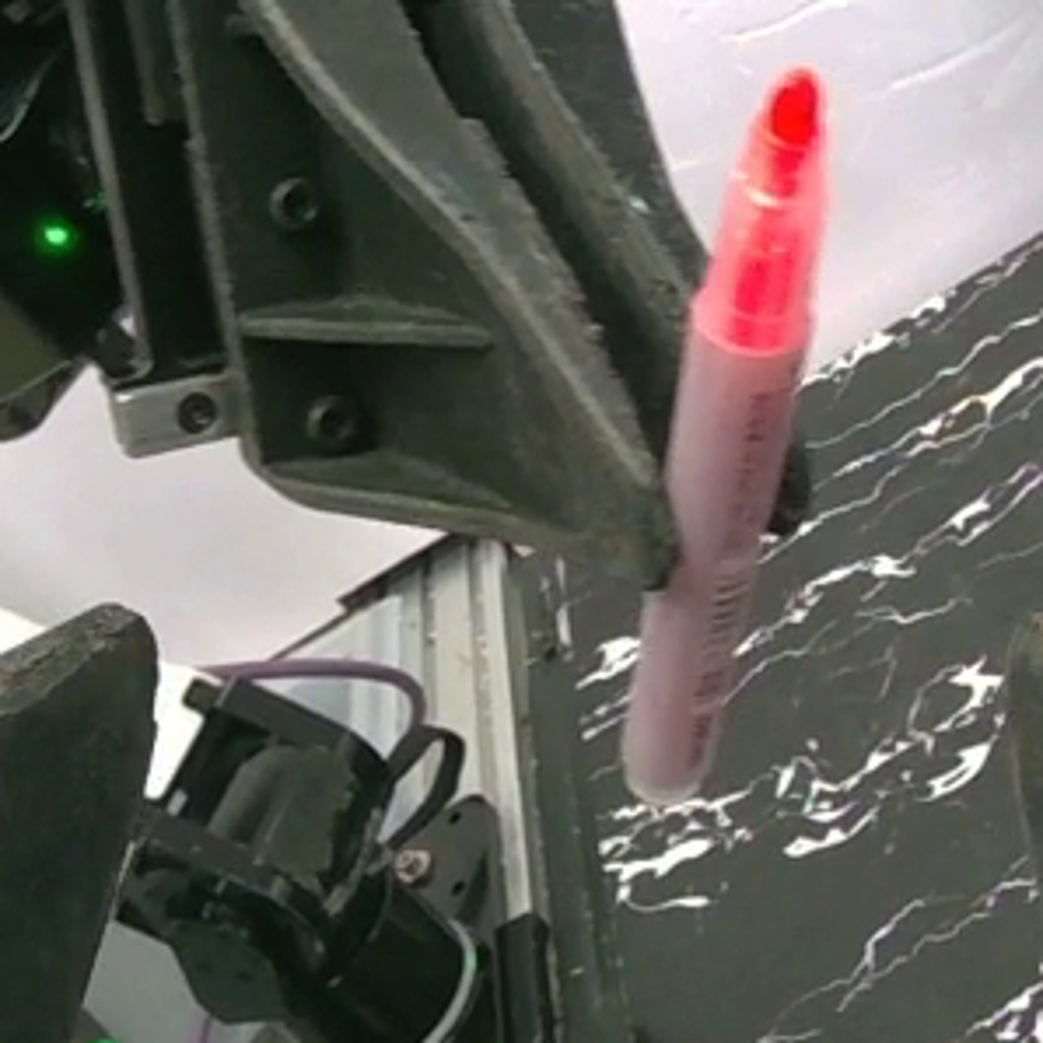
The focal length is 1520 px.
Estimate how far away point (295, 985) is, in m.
0.48
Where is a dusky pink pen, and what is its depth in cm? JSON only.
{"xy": [747, 337], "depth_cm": 13.2}
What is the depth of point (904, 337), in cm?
71.4
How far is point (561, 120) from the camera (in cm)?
18.0
